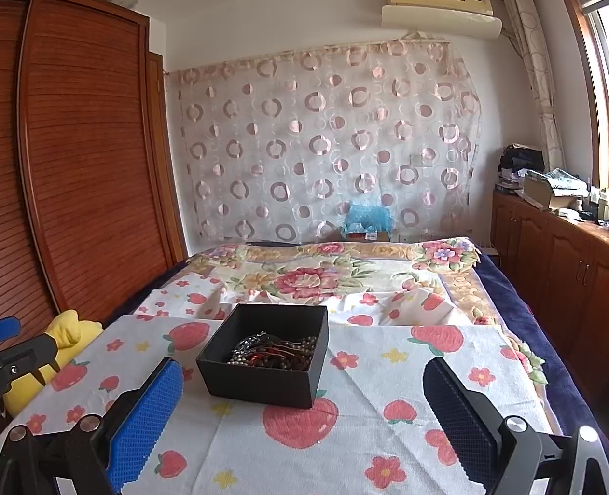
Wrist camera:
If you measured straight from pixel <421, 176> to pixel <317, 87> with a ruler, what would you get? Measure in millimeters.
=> 982 mm
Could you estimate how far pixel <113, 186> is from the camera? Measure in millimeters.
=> 1047 mm
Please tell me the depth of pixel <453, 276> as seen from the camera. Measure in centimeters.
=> 113.2 cm
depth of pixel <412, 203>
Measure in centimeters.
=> 205.8 cm
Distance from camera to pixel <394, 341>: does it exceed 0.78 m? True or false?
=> false
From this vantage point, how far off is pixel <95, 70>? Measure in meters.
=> 0.834 m
